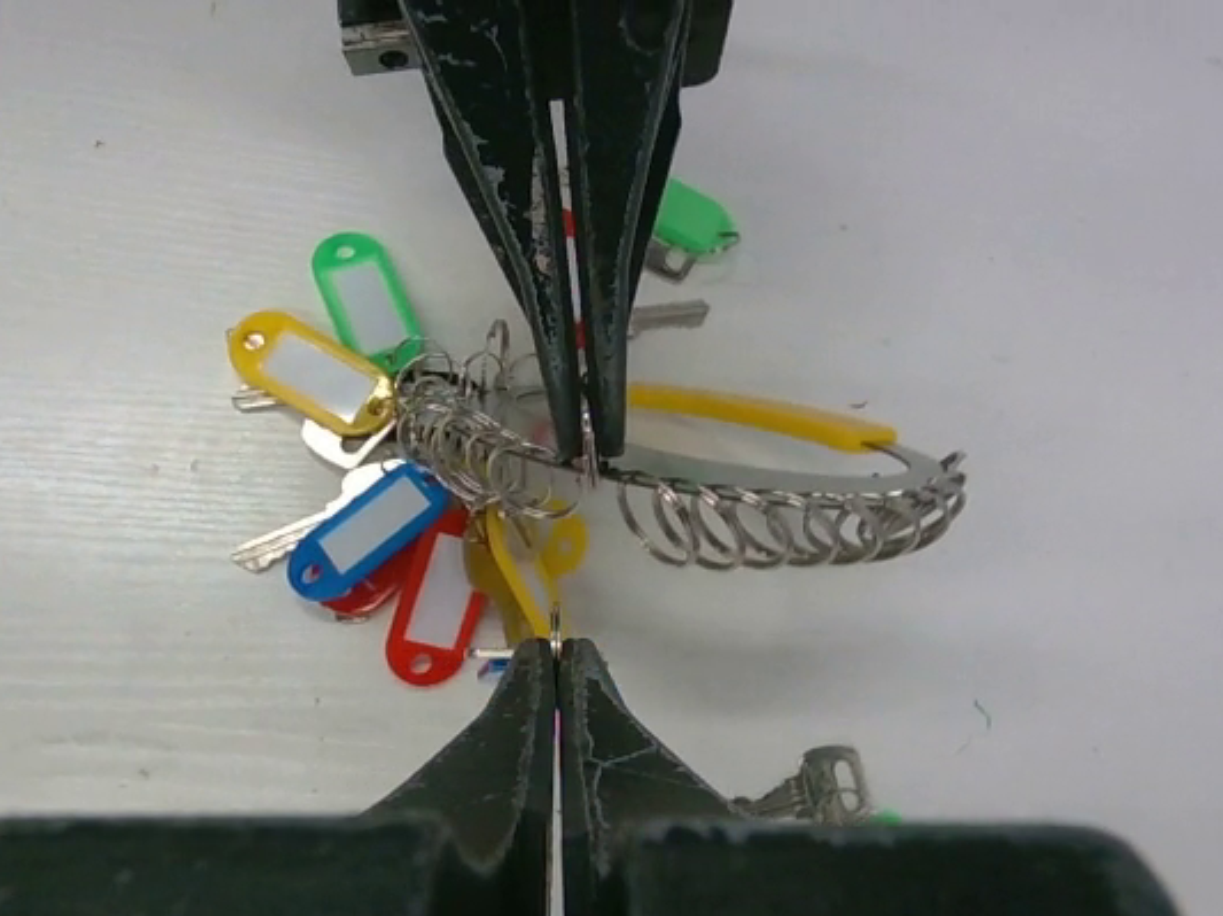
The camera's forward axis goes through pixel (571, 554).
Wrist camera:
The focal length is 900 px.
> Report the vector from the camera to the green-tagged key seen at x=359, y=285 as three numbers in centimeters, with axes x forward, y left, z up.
(26.2, 6.2, 7.9)
